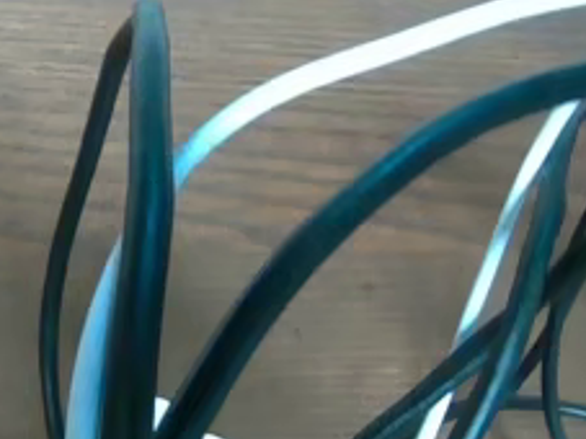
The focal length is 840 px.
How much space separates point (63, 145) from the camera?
345mm

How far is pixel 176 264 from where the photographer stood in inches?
12.99

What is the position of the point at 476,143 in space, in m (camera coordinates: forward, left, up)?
(0.410, -0.080, 0.034)

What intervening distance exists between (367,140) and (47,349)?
0.581ft

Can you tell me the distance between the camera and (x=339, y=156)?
0.38 meters

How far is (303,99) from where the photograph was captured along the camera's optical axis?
1.301ft

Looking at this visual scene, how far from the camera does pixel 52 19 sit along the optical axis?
15.03 inches

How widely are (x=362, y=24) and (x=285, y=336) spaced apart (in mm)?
181

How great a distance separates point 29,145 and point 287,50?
0.445ft

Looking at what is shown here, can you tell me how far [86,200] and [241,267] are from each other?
0.224 ft

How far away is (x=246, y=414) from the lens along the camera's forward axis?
12.01 inches

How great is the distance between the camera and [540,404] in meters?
0.34

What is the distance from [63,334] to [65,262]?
29 millimetres

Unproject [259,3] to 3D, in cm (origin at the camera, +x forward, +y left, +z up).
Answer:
(42.4, 1.8, 10.5)

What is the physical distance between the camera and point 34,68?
363 millimetres

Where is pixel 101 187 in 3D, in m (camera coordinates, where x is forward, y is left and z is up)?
(0.339, 0.078, 0.013)

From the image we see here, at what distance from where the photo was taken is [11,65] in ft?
1.18

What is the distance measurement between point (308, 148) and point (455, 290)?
0.284ft
